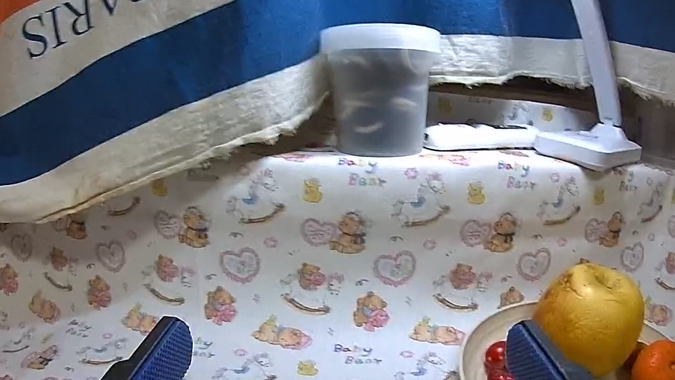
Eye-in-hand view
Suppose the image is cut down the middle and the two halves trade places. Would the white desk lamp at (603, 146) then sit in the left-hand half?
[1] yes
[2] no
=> [1]
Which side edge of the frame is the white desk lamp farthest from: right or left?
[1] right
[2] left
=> [2]
